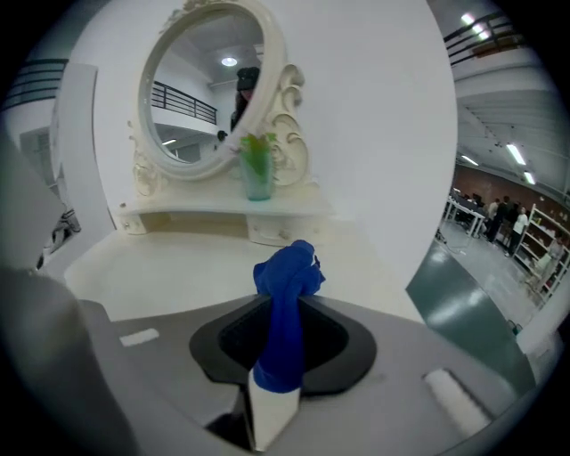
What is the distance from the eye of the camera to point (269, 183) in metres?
0.283

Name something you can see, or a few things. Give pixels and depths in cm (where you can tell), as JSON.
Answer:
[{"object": "green plant cup", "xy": [256, 171], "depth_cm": 26.1}, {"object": "tabletop", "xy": [187, 272], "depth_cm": 22.3}, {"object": "oval mirror", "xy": [200, 90]}, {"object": "blue cloth", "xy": [287, 283], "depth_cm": 10.3}]

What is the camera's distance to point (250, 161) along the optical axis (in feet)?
0.828

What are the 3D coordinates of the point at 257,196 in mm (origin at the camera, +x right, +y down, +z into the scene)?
(-60, -68, 284)

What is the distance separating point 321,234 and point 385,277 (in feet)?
0.512

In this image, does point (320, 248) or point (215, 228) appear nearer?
point (320, 248)

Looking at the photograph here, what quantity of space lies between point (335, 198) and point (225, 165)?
0.311 meters

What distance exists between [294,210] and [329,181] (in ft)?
0.514

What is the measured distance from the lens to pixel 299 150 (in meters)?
0.303

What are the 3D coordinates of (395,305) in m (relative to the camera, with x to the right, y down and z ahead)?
(0.178, 0.127, 0.162)

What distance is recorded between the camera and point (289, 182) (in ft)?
1.121

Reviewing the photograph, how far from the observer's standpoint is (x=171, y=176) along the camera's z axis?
0.339m

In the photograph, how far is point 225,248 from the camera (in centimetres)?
29.2

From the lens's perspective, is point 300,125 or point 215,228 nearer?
point 300,125

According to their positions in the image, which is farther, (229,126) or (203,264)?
(229,126)

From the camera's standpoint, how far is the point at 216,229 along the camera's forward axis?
1.180 ft

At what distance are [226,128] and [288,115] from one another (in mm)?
184

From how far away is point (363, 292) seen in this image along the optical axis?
0.633ft
